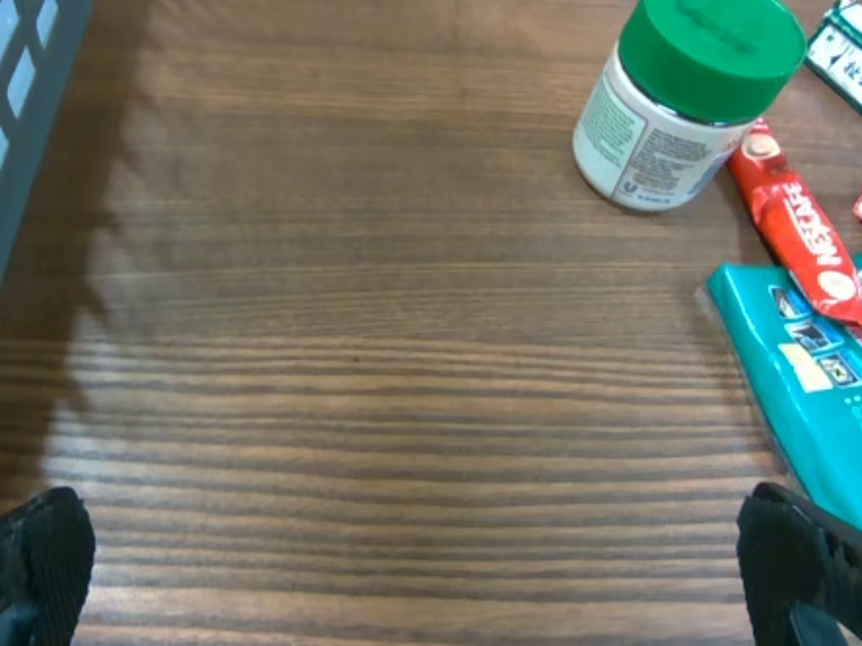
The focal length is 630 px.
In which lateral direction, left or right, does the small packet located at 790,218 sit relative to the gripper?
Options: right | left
right

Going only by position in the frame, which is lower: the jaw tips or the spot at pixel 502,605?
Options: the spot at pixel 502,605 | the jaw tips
the spot at pixel 502,605

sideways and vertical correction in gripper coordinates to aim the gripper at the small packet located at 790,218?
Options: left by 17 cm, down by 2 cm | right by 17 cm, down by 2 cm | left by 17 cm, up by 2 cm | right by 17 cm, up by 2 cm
right by 17 cm, down by 2 cm

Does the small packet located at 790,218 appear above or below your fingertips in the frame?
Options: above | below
above

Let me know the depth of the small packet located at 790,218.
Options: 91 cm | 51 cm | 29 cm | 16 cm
29 cm

